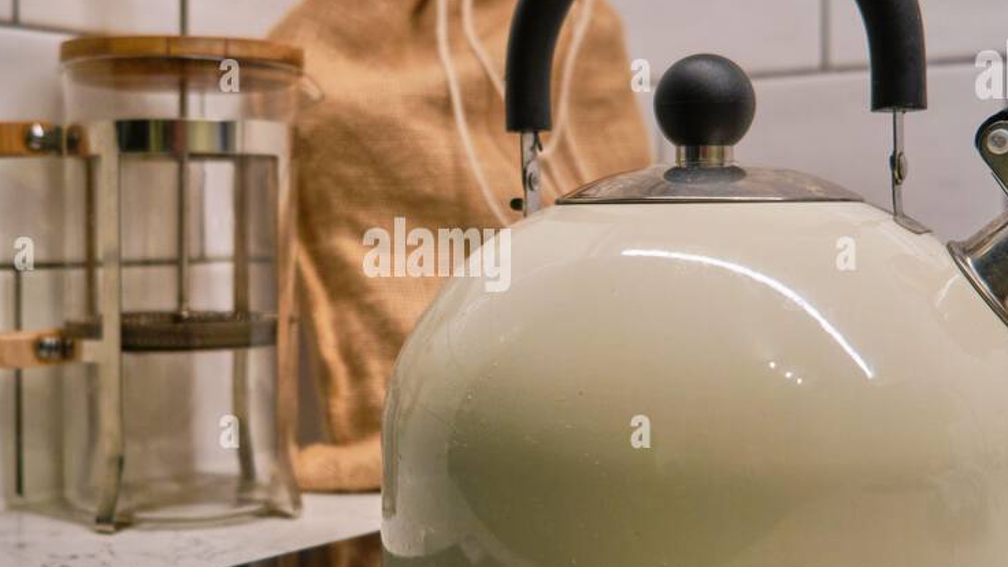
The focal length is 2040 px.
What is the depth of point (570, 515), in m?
0.583
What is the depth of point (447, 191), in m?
0.937
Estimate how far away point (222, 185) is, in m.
0.877
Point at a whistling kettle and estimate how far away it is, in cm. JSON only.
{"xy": [751, 381], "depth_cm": 57.5}
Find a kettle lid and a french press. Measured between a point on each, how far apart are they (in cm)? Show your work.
Kettle lid: at (706, 145), depth ≈ 64.2 cm
French press: at (156, 262), depth ≈ 87.3 cm
Offset across the image ≈ 20.7 cm
Depth offset = 87.3 − 64.2 = 23.1 cm
Total distance = √(offset across the image² + depth offset²) = √(20.7² + 23.1²) = 31.0 cm
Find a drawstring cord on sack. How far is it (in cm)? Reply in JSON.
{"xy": [484, 62], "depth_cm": 94.7}
